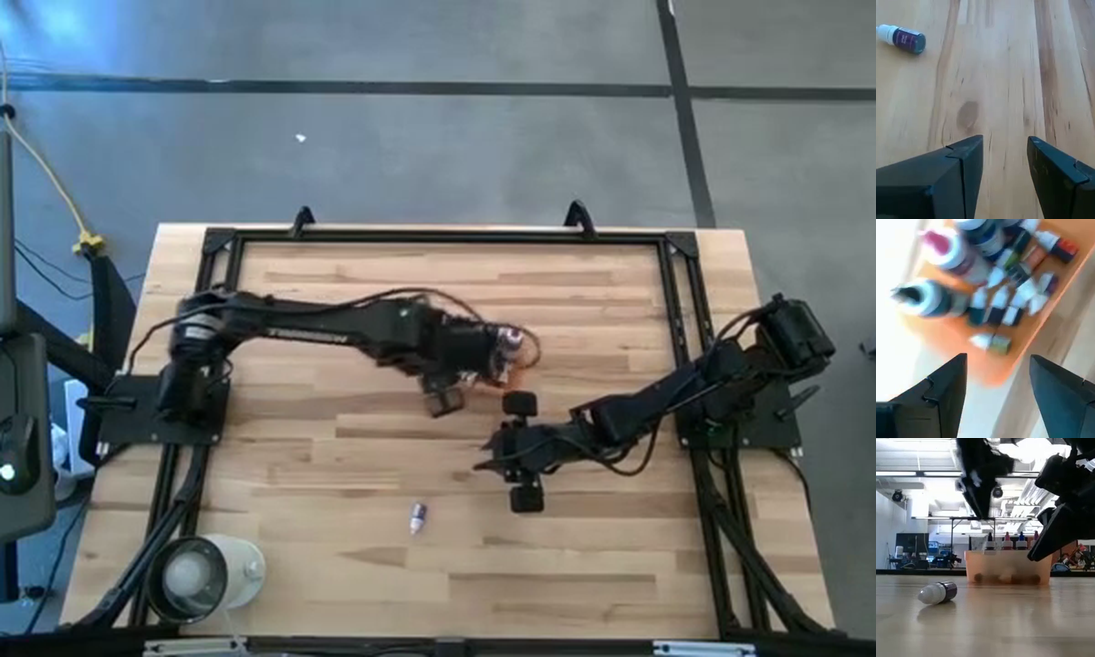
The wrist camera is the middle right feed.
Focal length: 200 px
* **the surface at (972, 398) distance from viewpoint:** 24.4 cm
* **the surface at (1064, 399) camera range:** 7.1 cm
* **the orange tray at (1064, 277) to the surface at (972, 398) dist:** 17.8 cm
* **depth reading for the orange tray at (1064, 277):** 21.3 cm
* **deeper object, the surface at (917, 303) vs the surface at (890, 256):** the surface at (890, 256)
